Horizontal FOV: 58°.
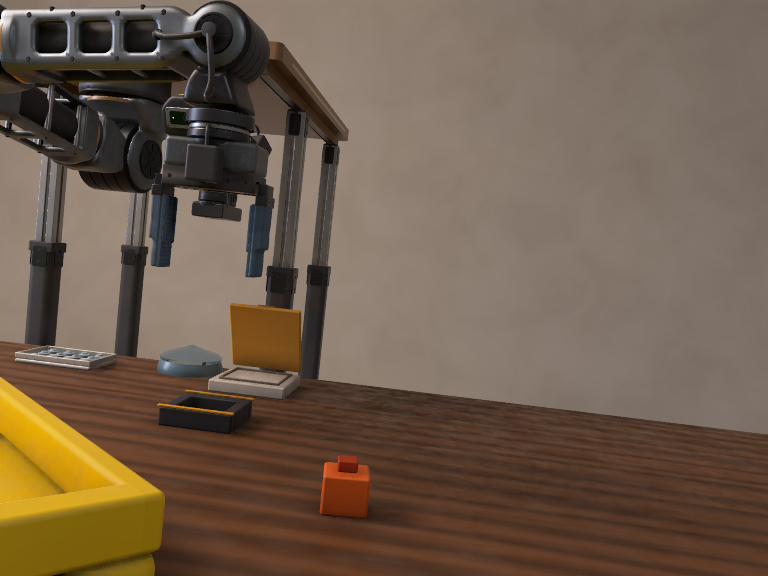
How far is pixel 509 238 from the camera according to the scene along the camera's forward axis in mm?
3527

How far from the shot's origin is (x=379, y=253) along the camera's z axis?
3.590 meters

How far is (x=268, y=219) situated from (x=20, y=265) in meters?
3.582

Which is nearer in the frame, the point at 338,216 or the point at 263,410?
the point at 263,410

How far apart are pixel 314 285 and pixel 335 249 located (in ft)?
5.967

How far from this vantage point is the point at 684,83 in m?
3.420

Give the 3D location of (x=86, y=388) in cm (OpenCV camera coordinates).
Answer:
(-46.6, 15.7, 107.9)

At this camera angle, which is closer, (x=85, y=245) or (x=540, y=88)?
(x=540, y=88)

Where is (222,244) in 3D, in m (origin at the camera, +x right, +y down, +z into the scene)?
(-0.859, -0.231, 3.663)

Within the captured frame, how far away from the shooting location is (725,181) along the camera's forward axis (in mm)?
3420

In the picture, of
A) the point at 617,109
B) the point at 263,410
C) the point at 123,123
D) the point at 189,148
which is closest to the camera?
the point at 189,148

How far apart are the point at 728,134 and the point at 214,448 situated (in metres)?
3.342

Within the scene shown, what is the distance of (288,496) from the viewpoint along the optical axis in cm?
70.8

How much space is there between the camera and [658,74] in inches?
135.02

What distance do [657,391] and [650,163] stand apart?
1149 mm

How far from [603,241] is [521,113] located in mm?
770

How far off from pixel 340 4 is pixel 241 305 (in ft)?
9.119

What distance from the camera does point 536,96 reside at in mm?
3487

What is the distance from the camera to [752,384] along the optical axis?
3446 mm

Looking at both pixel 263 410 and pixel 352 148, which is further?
pixel 352 148

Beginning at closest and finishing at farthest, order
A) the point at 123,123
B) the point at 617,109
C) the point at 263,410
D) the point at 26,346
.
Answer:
the point at 263,410
the point at 123,123
the point at 26,346
the point at 617,109

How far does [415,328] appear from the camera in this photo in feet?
11.771

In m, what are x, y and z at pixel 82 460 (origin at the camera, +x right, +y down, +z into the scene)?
(-0.219, 0.125, 0.500)
